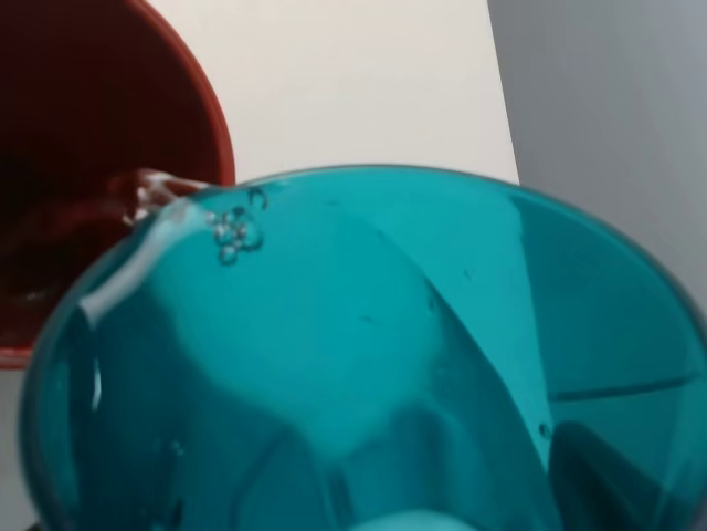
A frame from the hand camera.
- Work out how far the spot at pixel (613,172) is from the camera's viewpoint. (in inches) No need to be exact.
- 18 inches
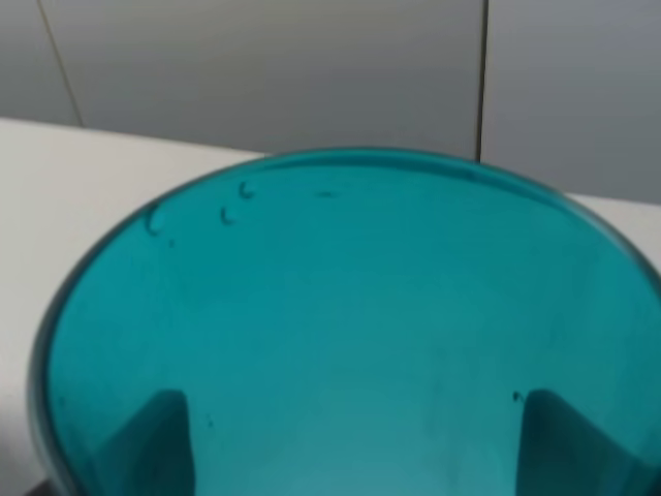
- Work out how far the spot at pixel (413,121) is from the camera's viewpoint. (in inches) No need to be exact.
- 20 inches
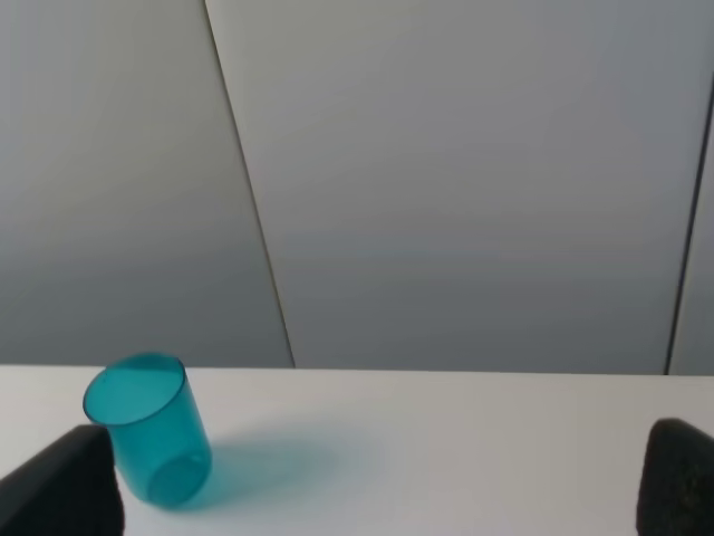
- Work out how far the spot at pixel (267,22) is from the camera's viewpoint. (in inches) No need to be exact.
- 22 inches
